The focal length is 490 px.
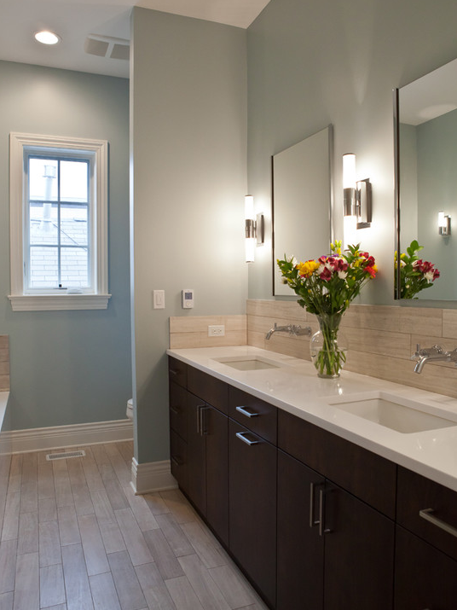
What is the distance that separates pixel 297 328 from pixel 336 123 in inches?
39.4

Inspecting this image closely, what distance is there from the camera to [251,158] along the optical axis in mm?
3123

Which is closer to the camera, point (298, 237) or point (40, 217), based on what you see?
point (298, 237)

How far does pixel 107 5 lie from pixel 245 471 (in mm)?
2660

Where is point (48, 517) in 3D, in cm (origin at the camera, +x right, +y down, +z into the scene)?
(-96, 113, 263)

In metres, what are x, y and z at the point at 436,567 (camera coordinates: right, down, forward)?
(0.42, 0.53, 1.00)

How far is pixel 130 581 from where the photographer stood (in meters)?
2.05

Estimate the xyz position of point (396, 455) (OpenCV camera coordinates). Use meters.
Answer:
(0.38, 0.33, 1.10)

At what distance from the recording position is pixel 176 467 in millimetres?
2874

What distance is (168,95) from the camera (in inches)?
117

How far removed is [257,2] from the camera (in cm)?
284

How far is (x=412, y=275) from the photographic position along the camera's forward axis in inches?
71.3

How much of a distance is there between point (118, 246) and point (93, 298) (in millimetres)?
456

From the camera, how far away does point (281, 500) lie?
1650 millimetres

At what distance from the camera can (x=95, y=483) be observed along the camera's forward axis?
3068 mm

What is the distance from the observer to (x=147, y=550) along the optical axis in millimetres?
2280

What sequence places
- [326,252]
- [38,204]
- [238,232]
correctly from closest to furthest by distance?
1. [326,252]
2. [238,232]
3. [38,204]

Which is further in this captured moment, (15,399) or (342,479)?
(15,399)

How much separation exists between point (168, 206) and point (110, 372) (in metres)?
1.55

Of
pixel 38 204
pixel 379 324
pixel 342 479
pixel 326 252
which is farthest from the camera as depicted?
pixel 38 204

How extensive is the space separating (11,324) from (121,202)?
1.24 metres

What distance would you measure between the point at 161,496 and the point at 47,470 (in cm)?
91
